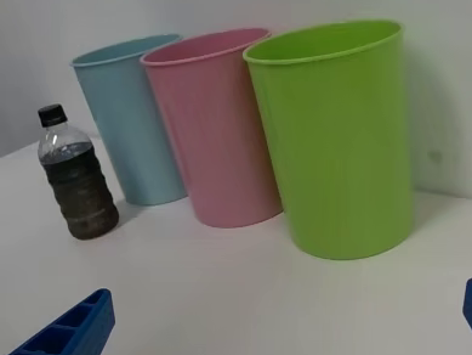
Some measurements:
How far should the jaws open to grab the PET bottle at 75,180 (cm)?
6.8 cm
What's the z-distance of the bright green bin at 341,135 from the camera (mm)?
447 mm
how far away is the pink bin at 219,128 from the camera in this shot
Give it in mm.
546 mm
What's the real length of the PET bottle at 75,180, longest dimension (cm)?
18.9 cm
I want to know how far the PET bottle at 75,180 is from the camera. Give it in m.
0.625 m
